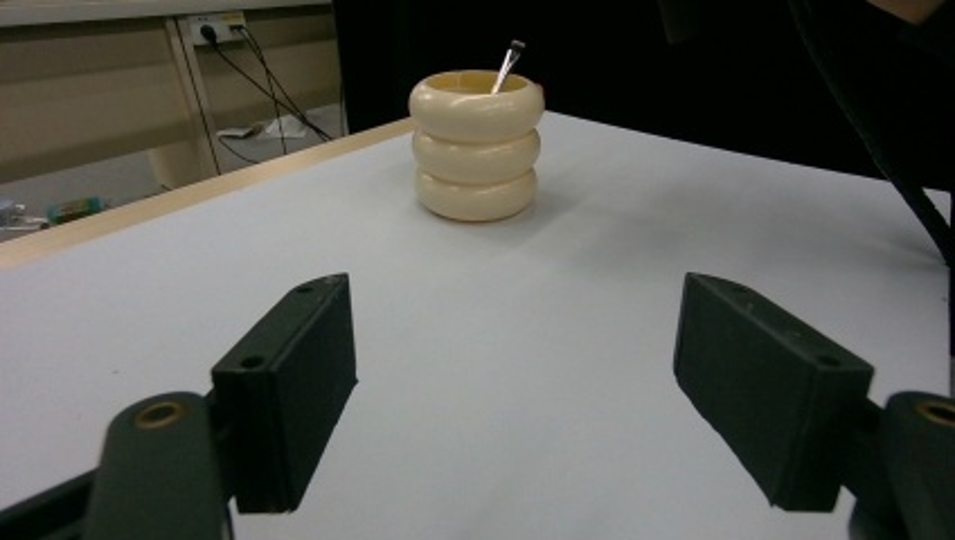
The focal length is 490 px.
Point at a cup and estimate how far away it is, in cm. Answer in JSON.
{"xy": [476, 140], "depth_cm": 35.4}
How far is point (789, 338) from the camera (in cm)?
7.5
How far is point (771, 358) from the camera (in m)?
0.077
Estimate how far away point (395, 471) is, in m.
0.210
